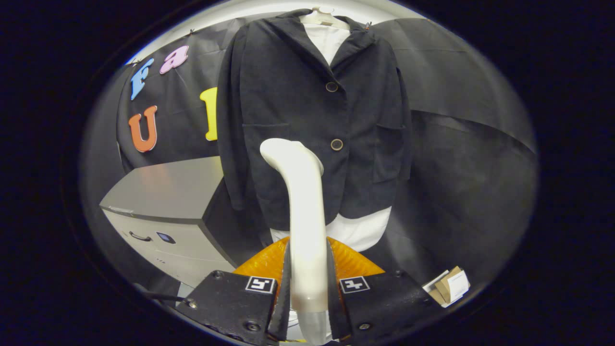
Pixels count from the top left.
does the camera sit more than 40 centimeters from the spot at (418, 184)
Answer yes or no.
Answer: Yes.
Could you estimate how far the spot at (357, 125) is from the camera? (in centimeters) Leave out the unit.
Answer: 27.3
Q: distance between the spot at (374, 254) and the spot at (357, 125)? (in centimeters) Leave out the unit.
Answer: 111.5
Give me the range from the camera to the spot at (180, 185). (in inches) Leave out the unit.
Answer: 10.4
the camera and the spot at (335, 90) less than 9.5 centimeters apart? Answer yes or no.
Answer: No.
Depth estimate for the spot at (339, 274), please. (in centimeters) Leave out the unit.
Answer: 7.8
